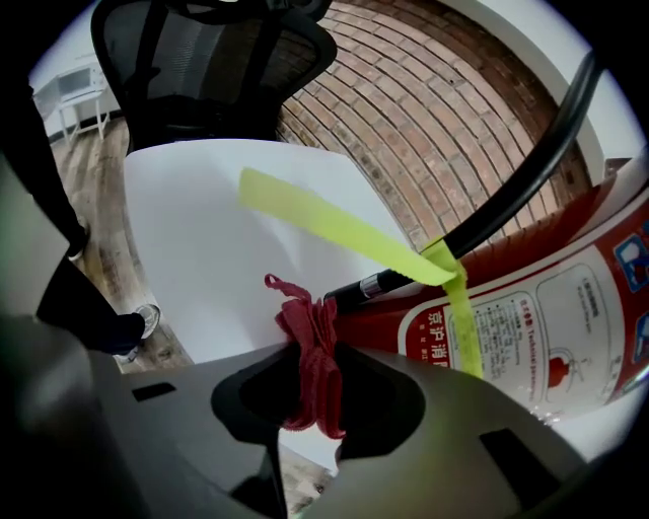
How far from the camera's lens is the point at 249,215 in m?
0.177

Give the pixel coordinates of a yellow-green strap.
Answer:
[344, 233]

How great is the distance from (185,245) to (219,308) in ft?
0.236

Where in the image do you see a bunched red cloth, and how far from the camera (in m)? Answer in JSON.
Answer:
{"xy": [304, 330], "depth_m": 0.098}

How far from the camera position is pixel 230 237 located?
0.154 m

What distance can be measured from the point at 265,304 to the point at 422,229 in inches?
21.07

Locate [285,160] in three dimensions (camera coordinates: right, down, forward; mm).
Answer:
(-70, -211, 260)

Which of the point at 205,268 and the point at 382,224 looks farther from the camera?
the point at 382,224

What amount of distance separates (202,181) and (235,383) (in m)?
0.218

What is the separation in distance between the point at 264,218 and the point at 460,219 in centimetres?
55.1

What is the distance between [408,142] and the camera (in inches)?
14.25

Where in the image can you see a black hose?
(527,172)

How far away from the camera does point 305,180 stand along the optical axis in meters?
0.273

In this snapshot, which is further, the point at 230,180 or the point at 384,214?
the point at 384,214

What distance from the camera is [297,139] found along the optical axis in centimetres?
56.7

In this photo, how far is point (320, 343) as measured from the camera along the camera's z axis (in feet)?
0.318

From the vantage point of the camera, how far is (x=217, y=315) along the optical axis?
0.121m

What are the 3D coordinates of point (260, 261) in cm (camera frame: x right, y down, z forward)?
(-6.9, -0.8, 16.6)

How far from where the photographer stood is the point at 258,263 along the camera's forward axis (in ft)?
0.538

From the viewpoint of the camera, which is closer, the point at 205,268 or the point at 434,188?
the point at 205,268
